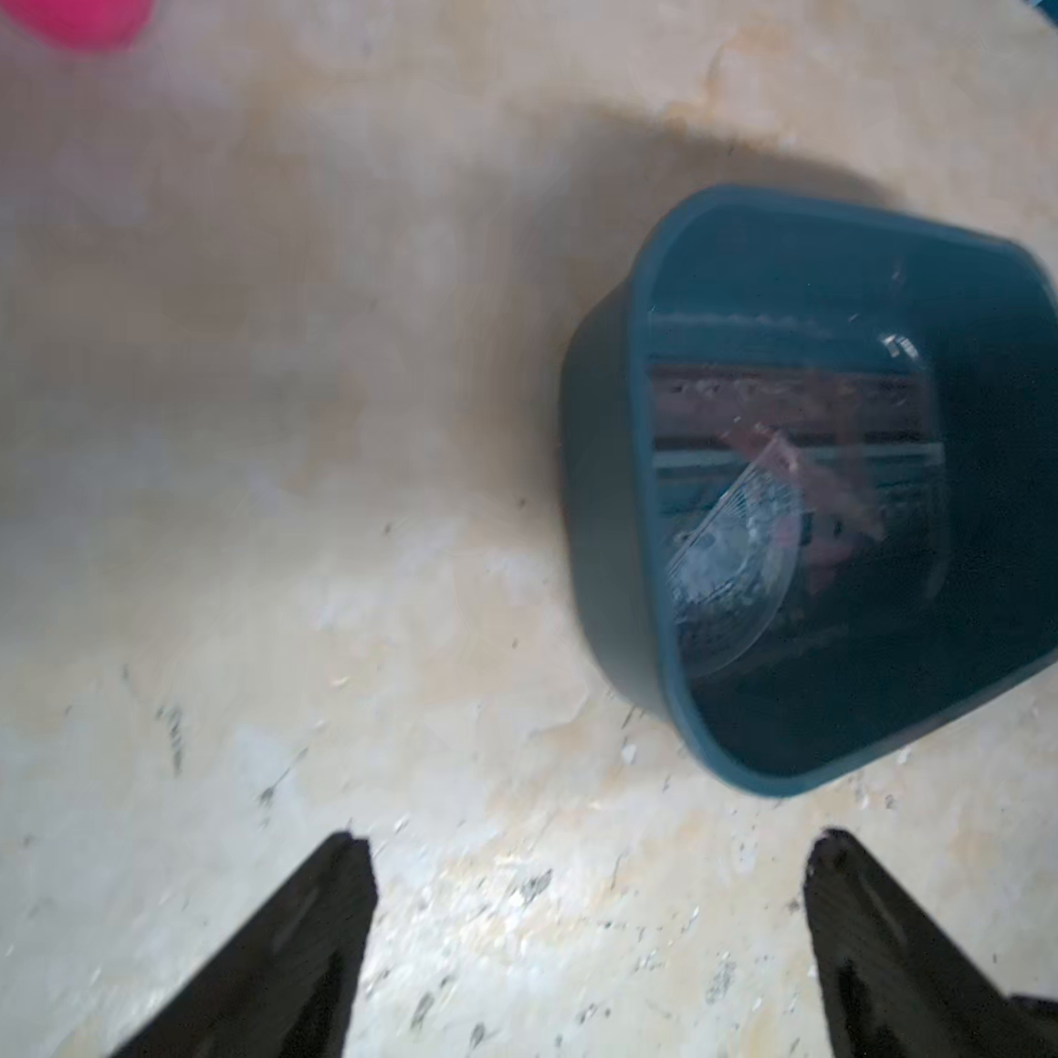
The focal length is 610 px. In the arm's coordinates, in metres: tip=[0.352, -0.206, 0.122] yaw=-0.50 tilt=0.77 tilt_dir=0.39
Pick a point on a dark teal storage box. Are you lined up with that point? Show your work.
Dark teal storage box: pixel (826, 485)
Where the gripper would land if lowered straight down: (416, 723)
Gap right in the picture ≈ 0.177 m
Gap up in the picture ≈ 0.079 m
Picture right, in the arm's axes = (cos(yaw), sin(yaw)) = (cos(-0.50), sin(-0.50)) = (0.878, -0.479)
Picture up, in the arm's axes = (-sin(yaw), cos(yaw)) = (0.479, 0.878)
Move = gap right × picture right + gap up × picture up = 0.177 × (0.878, -0.479) + 0.079 × (0.479, 0.878) = (0.193, -0.015) m
Goal = tip + move = (0.352, -0.206) + (0.193, -0.015) = (0.545, -0.221) m
Distance to move = √(0.193² + (-0.015)²) = 0.194 m
Lined up (within 0.02 m)? 0.194 ≥ 0.02, so no
